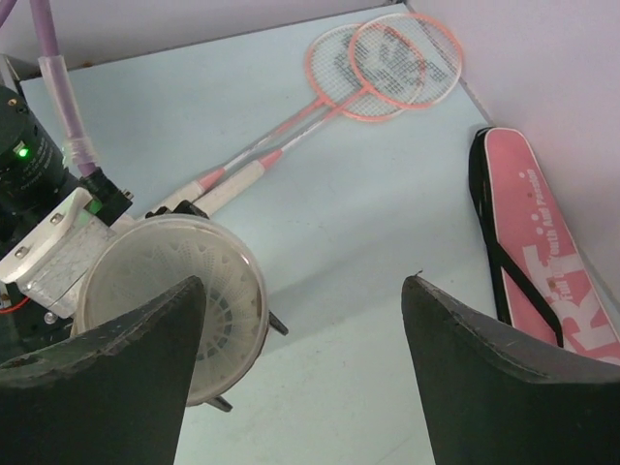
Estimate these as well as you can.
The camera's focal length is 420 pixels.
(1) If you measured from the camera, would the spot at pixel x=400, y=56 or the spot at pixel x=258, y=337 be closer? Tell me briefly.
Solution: The spot at pixel x=258, y=337, I think.
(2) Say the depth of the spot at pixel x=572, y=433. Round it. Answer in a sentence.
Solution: The depth is 6cm.
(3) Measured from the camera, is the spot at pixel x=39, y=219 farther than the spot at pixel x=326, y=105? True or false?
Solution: False.
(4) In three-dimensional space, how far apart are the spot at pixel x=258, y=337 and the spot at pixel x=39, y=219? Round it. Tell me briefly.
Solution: 18cm or so.
